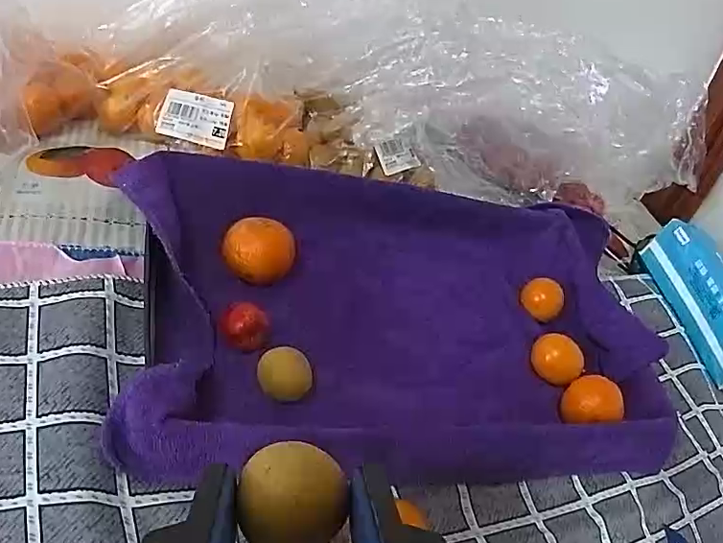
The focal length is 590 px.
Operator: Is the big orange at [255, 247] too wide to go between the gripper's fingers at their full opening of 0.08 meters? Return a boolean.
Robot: false
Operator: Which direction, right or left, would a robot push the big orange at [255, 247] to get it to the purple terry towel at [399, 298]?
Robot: right
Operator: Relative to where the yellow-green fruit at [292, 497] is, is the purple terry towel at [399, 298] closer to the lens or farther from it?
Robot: farther
